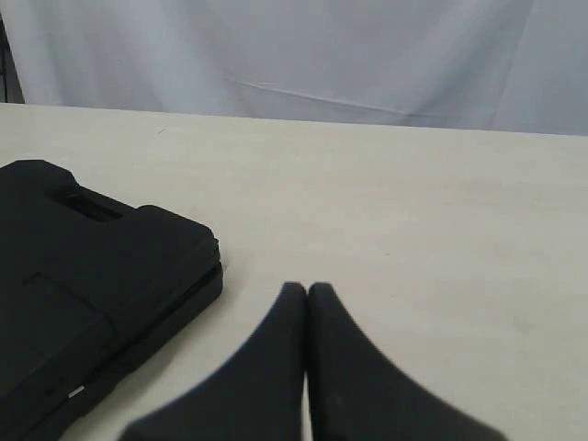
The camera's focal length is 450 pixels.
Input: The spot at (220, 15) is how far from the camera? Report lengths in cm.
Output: It's 96.1 cm away.
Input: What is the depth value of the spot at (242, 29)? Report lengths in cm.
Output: Approximately 97.7 cm.
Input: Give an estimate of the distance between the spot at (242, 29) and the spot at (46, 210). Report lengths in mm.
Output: Around 698 mm.
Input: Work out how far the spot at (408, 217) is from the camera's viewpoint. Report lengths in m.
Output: About 0.456 m from the camera.
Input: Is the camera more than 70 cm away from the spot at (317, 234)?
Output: no
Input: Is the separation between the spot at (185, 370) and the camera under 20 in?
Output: yes
